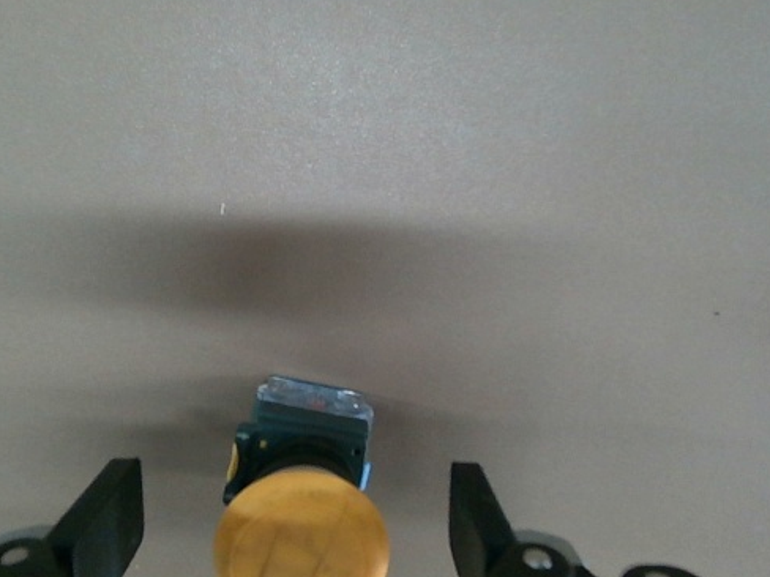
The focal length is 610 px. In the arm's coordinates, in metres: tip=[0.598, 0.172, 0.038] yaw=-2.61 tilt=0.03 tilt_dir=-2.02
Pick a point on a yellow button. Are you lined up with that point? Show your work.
Yellow button: pixel (302, 547)
Spot straight below the gripper: (301, 484)
Error right in the image ≈ 0.001 m
Error up in the image ≈ 0.002 m
Image right, in the arm's axes = (cos(yaw), sin(yaw)) = (cos(-2.61), sin(-2.61)) = (-0.862, -0.507)
Image up, in the arm's axes = (-sin(yaw), cos(yaw)) = (0.507, -0.862)
Move = error right · image right + error up · image up = 0.001 · (-0.862, -0.507) + 0.002 · (0.507, -0.862) = (0.000, -0.002) m
Goal = tip + move = (0.598, 0.172) + (0.000, -0.002) = (0.598, 0.170) m
Length of the move = √(0.000² + (-0.002)²) = 0.002 m
Lined up (within 0.02 m)? 0.002 < 0.02, so yes
